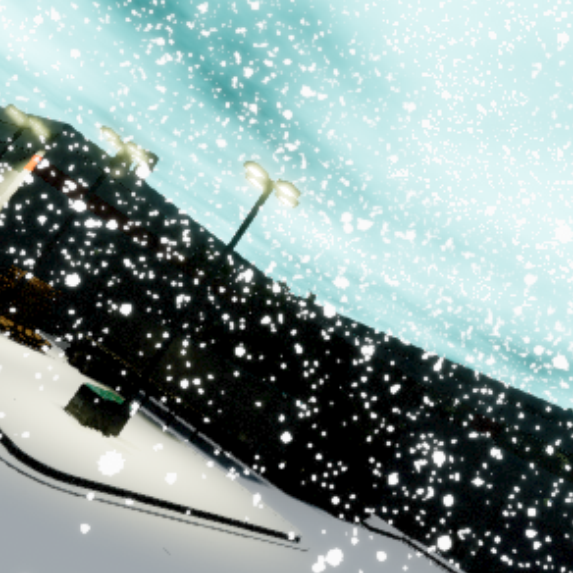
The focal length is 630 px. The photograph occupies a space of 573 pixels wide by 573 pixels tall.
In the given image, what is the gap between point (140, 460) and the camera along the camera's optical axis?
68.0 ft

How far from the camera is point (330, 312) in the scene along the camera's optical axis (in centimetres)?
869

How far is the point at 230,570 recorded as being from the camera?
15.6m

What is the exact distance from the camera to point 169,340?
2191 cm

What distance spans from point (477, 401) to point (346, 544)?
55.2 feet

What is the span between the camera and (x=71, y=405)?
22.2 metres

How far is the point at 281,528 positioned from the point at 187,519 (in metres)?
4.65

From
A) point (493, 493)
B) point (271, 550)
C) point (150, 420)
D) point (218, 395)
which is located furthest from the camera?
point (493, 493)

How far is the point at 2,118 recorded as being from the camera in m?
46.3

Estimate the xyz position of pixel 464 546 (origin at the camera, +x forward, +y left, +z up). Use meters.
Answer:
(35.93, -10.59, -15.26)

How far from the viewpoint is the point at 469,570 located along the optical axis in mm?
35176

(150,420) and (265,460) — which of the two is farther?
(265,460)

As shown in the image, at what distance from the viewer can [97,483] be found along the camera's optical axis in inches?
636

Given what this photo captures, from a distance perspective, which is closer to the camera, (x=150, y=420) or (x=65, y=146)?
(x=150, y=420)

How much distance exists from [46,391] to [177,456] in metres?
4.98

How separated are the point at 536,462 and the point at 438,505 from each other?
6608 millimetres

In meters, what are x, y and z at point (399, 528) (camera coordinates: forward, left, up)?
(38.98, -7.30, -15.09)

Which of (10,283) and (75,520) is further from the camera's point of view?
(10,283)

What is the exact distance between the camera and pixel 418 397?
139ft

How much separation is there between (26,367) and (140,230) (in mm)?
19947

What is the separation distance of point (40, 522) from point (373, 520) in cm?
2669

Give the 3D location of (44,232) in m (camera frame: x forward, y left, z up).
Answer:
(41.22, 13.74, 3.27)

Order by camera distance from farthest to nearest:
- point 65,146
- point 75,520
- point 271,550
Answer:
point 65,146, point 271,550, point 75,520
